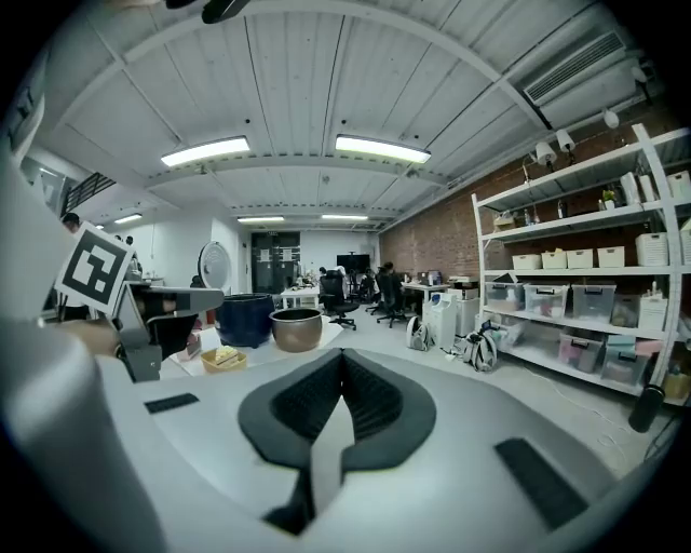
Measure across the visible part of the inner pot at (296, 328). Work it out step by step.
Physical size ≈ 20.1 cm
Edge pixels: (272, 330), (322, 330)
Size in pixels = 322 − 272 = 50 px
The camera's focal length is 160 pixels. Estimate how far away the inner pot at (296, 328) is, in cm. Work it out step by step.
Distance from the camera = focal length × physical size / size in pixels = 160 × 20.1 / 50 = 64.3 cm
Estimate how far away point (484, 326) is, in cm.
134.7
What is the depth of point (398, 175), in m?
2.479
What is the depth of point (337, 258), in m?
5.213
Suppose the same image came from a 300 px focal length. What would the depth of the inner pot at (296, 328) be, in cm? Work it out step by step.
Distance from the camera = focal length × physical size / size in pixels = 300 × 20.1 / 50 = 120.6 cm
